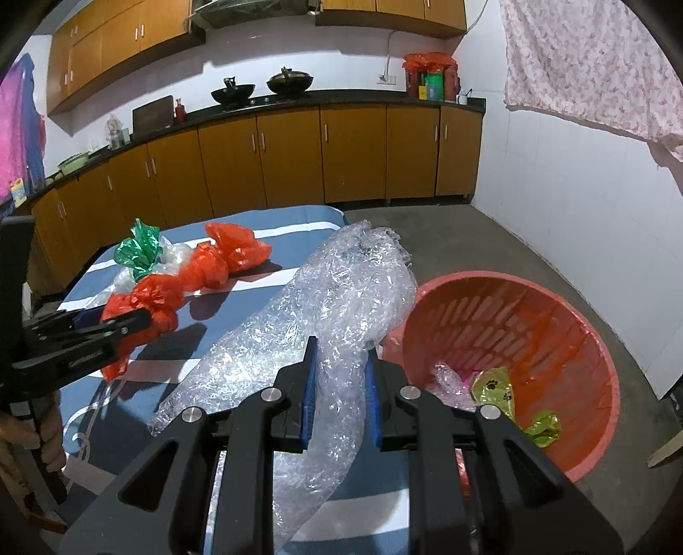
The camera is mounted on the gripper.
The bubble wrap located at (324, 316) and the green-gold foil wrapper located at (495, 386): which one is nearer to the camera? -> bubble wrap
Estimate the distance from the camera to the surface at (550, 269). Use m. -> 1.15
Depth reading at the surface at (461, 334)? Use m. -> 0.35
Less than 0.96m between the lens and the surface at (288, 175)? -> no
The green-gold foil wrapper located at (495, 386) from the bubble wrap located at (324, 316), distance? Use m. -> 0.33
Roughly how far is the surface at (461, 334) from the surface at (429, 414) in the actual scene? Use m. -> 0.32
